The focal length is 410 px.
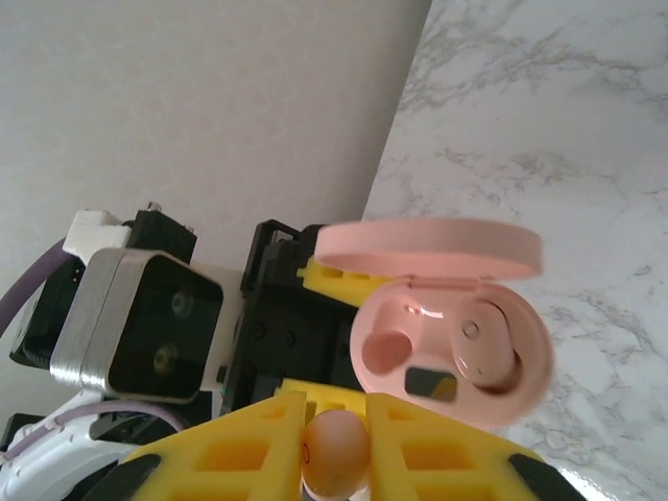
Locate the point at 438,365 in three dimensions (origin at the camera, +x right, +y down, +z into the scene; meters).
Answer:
(0.029, 0.032, 0.114)

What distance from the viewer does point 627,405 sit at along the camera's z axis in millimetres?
341

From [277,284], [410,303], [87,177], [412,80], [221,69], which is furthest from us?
[412,80]

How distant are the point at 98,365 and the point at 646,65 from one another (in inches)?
19.87

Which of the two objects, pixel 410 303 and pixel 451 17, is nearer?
pixel 410 303

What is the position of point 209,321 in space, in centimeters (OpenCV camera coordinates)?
(-4.4, 2.5, 14.1)

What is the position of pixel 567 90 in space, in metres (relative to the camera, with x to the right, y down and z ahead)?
(0.261, -0.180, 0.455)

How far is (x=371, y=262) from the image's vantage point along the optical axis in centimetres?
11.5

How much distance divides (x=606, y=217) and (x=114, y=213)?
2.076 ft

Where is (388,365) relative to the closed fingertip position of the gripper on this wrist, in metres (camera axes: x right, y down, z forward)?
(0.016, 0.000, 0.034)

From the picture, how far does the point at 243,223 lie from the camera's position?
0.711 meters

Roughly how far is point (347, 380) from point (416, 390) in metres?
0.066

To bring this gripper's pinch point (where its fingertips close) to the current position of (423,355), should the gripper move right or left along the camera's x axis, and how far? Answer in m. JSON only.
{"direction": "right", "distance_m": 0.025}

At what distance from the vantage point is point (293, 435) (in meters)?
0.070

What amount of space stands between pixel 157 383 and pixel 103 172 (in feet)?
1.869

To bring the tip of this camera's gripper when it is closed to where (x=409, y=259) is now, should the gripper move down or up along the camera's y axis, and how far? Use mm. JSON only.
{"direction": "up", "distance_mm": 33}

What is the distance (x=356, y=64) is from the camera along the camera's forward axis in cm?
74.9

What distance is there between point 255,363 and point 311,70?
0.658 metres

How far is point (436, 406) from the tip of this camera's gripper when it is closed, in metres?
0.033

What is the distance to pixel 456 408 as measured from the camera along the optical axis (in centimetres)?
10.8

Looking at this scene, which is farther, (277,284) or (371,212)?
(371,212)

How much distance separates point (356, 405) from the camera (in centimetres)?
13.2

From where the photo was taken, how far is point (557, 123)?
0.456 metres

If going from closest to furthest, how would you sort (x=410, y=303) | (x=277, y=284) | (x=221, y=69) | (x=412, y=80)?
(x=410, y=303), (x=277, y=284), (x=221, y=69), (x=412, y=80)

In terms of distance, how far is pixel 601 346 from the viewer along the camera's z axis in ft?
1.206

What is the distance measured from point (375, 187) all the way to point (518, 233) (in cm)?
66.1
